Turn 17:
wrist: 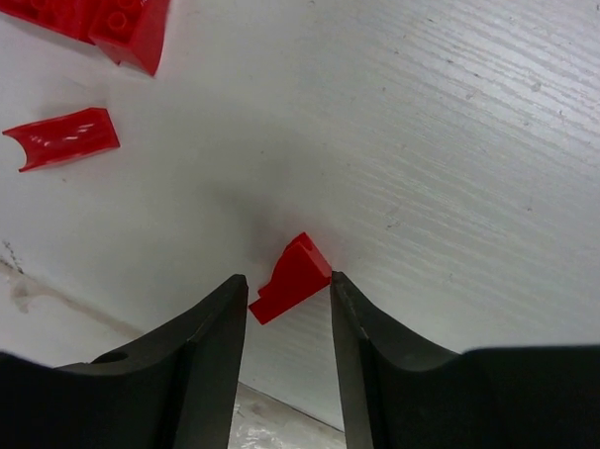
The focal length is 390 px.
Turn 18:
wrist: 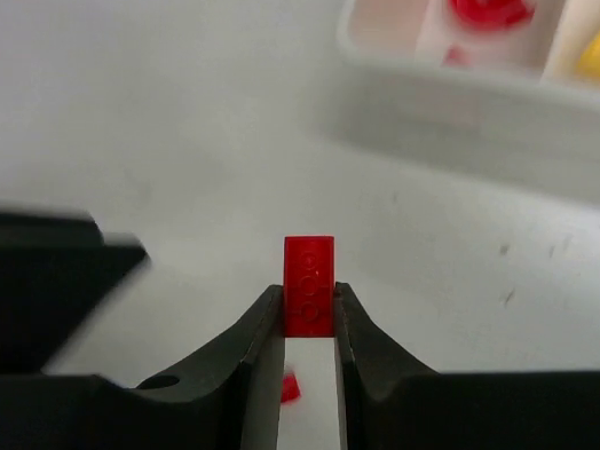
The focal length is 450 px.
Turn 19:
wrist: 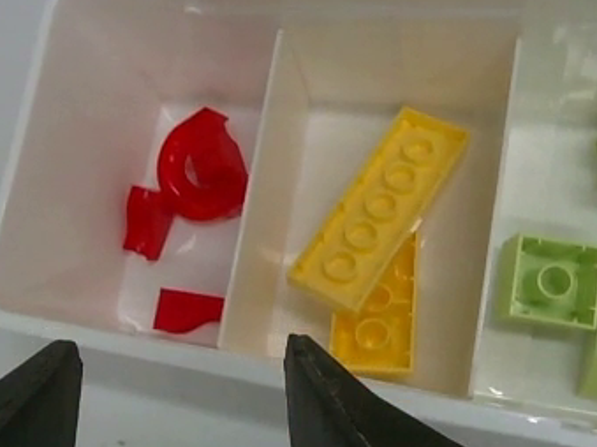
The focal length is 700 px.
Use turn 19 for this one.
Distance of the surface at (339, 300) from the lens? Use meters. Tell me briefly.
Close to 0.27 metres.
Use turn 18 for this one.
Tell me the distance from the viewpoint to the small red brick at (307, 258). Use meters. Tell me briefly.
Approximately 0.15 metres.
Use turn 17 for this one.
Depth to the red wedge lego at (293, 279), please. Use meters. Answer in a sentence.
Its depth is about 0.14 metres.
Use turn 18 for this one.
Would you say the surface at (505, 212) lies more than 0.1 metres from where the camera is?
Yes
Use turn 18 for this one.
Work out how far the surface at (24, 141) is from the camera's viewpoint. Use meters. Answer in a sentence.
The camera is 0.39 metres from the surface at (24, 141).
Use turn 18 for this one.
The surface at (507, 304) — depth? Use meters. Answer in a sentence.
Its depth is about 0.25 metres.
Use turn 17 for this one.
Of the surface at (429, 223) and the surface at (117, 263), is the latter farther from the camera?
Yes
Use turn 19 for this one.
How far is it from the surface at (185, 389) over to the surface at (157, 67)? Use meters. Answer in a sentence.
The distance is about 0.15 metres.
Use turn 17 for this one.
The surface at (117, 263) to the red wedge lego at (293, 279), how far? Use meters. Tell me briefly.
Somewhere around 0.08 metres.
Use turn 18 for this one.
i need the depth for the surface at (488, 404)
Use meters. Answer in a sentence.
The camera is 0.03 metres from the surface at (488, 404).
